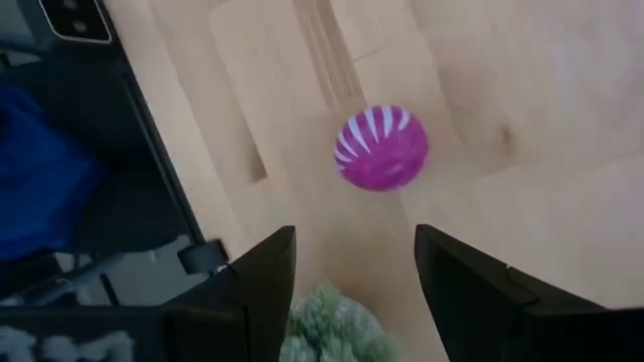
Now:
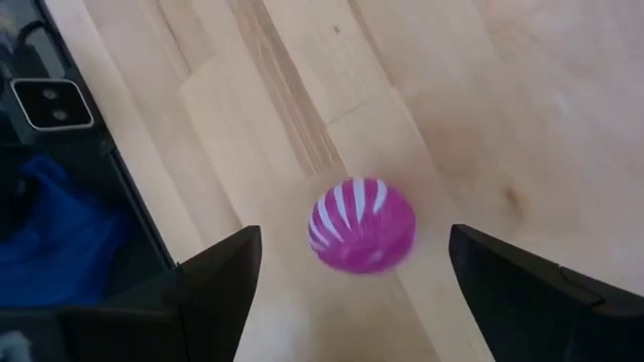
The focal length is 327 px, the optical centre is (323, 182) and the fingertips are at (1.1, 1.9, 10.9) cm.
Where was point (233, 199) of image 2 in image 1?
[252, 125]
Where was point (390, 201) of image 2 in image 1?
[411, 125]
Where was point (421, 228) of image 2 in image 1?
[427, 158]
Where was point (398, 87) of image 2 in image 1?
[424, 33]
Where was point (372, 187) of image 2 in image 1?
[398, 112]
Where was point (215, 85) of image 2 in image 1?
[248, 13]
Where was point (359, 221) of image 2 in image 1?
[386, 138]
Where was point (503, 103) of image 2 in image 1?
[511, 52]
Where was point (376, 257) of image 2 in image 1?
[397, 169]
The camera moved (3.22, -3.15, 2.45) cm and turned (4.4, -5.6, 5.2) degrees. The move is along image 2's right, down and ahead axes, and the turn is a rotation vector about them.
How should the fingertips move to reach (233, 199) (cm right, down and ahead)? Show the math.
In image 1: (252, 125)
Lens distortion: small
With the camera's turn undone = (252, 125) rotated by (-4.4, 5.6, -5.2) degrees = (282, 156)
Parallax in x = 282 - 233 = 49 px
Pixels from centre = 282 - 323 = -41 px
Depth = (focal length · move right - pixels from centre · move ahead) / parallax = (327 · 3.22 - (-41) · 2.45) / 49 = (1052.94 - (-100.45)) / 49 = 1153.39 / 49 = 23.5 cm
Right of the camera = (x - centre x) · depth / focal length = (233 - 323) · 23.5 / 327 = -6.5 cm
Down from the camera = (y - centre y) · depth / focal length = (199 - 182) · 23.5 / 327 = 1.2 cm
Offset = (right, down, depth) - fingertips = (-6.5, 1.2, 23.5) - (1.1, 1.9, 10.9) = (-7.6, -0.7, 12.6) cm
If I closed now, would that point be between the fingertips? no
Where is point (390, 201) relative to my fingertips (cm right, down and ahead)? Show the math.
In image 1: (411, 125)
Lens distortion: small
With the camera's turn undone = (411, 125) rotated by (-4.4, 5.6, -5.2) degrees = (440, 140)
Parallax in y = 140 - 201 = -61 px
Pixels from centre = 140 - 182 = -42 px
Depth = (focal length · move down - pixels from centre · move ahead) / parallax = (327 · (-3.15) - (-42) · 2.45) / (-61) = (-1030.05 - (-102.9)) / (-61) = -927.15 / (-61) = 15.2 cm
Right of the camera = (x - centre x) · depth / focal length = (390 - 323) · 15.2 / 327 = 3.1 cm
Down from the camera = (y - centre y) · depth / focal length = (201 - 182) · 15.2 / 327 = 0.9 cm
Offset = (right, down, depth) - fingertips = (3.1, 0.9, 15.2) - (1.1, 1.9, 10.9) = (2.0, -1.0, 4.3) cm
If I closed now, would that point be between the fingertips? no
